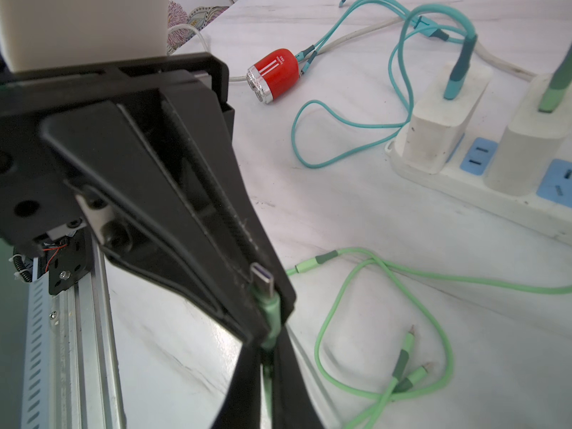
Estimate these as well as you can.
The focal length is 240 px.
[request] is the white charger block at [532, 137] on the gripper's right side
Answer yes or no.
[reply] Yes.
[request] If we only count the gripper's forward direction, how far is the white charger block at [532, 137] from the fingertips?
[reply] 3.1 inches.
